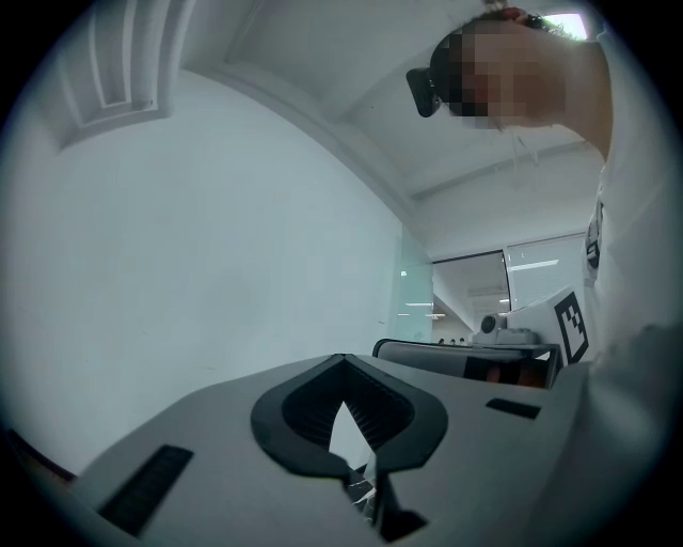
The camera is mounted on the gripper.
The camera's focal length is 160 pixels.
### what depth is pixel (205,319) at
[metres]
The camera is 0.506 m from pixel (205,319).

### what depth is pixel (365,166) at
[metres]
The camera is 1.608 m from pixel (365,166).

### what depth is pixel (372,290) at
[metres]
The camera is 1.160 m from pixel (372,290).

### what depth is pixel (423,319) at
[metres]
The camera is 1.538 m from pixel (423,319).

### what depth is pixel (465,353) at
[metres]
The camera is 0.079 m from pixel (465,353).

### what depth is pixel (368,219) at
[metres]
The camera is 1.246 m from pixel (368,219).

